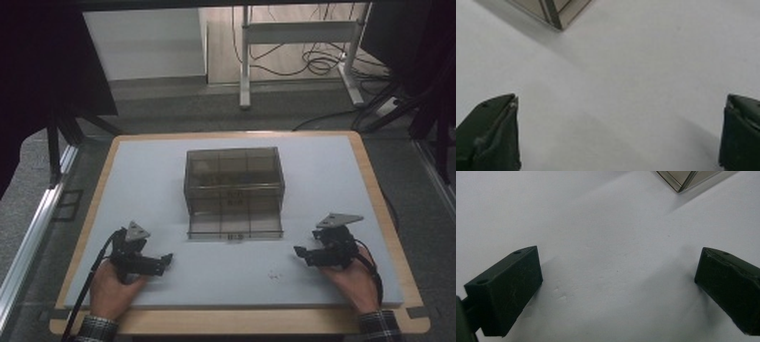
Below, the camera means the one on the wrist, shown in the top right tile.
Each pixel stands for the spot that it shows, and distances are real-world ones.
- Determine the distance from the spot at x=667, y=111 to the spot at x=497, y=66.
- Measured in 3D, the distance from the spot at x=667, y=111 to the spot at x=497, y=66 is 6.8 cm.
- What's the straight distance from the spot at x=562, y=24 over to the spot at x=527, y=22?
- The Euclidean distance from the spot at x=562, y=24 to the spot at x=527, y=22 measures 1.6 cm.
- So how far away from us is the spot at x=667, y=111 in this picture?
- In camera coordinates, the spot at x=667, y=111 has a depth of 12.0 cm.
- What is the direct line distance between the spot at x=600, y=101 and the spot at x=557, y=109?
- A straight line from the spot at x=600, y=101 to the spot at x=557, y=109 would be 1.6 cm long.
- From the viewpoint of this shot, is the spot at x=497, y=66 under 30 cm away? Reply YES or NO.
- YES
